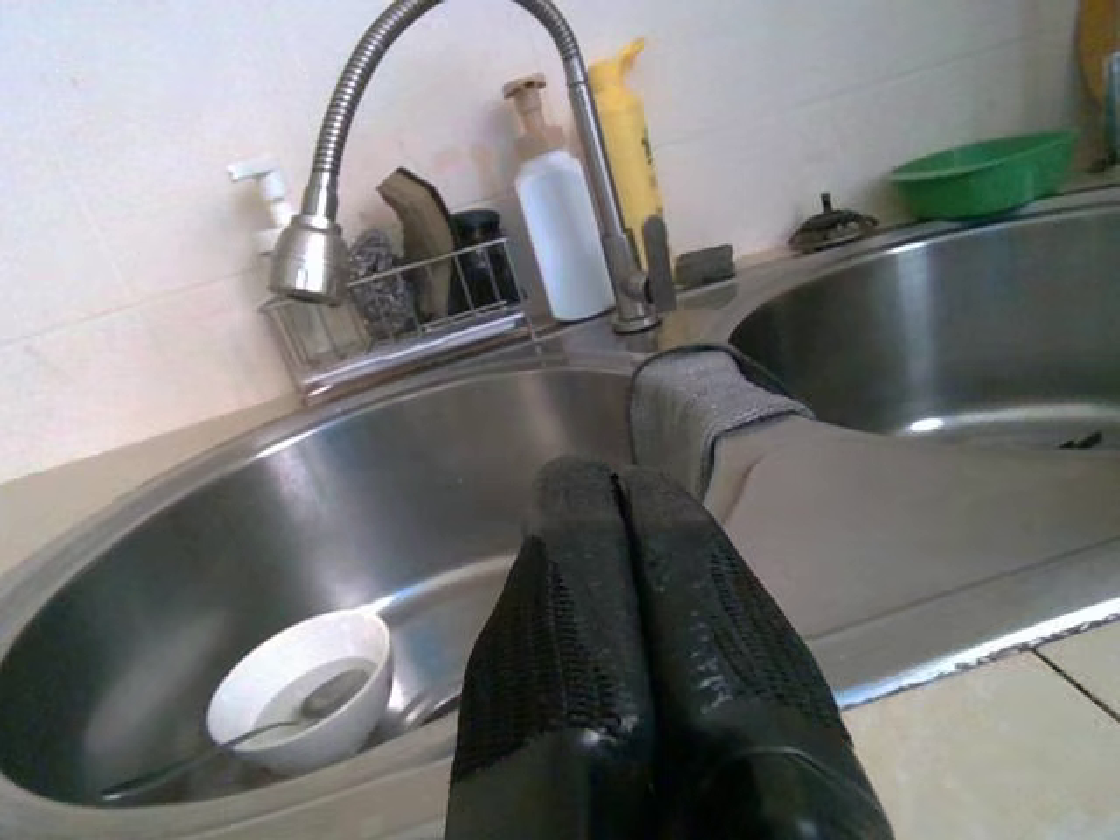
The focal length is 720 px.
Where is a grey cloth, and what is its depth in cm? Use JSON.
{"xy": [693, 394], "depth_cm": 37.7}
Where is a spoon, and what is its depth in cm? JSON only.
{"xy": [328, 699], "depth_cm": 44.9}
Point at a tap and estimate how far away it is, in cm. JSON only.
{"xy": [308, 258], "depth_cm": 35.0}
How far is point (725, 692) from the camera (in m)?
0.058
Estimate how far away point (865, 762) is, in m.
0.153
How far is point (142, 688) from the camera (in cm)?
40.1
